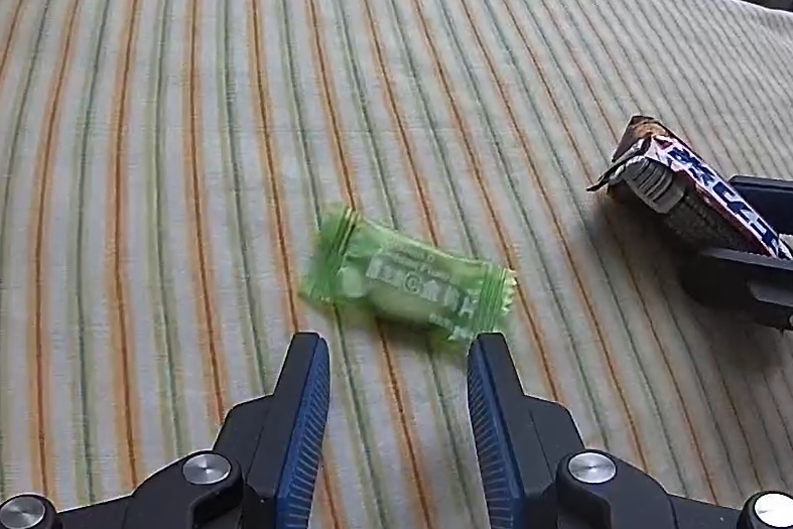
If the bar were shoved straight away from the small green candy packet at pixel <404, 282>, which way would it slide in the camera's view, left or right?
Right

If each object's y is its pixel distance from the top edge of the image, which is farther from zero, the bar or the small green candy packet at pixel <404, 282>?
The small green candy packet

Using clock directions with 12 straight ahead, is the bar nearer 9 o'clock or 3 o'clock for someone behind the camera facing the same way?
3 o'clock

